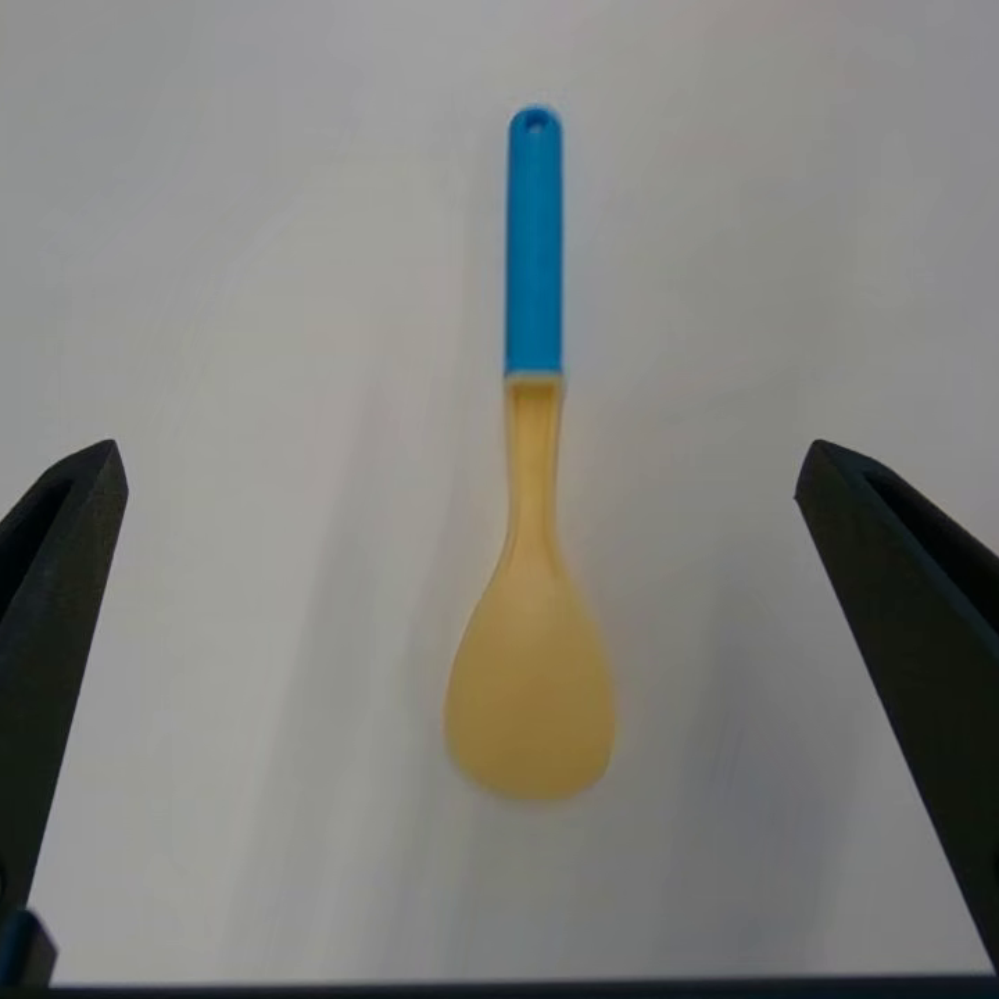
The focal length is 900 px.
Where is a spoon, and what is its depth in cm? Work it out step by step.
Position in the image: (532, 695)
Edge pixels: (530, 108), (530, 798)
Size in pixels = 798 - 108 = 690 px
Physical size ≈ 17.8 cm
Distance = focal length * physical size / size in pixels = 900 * 17.8 / 690 = 23.2 cm
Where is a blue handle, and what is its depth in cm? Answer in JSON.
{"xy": [532, 254], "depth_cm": 22.8}
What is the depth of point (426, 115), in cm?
24.7
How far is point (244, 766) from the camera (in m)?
0.237
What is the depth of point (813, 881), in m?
0.214
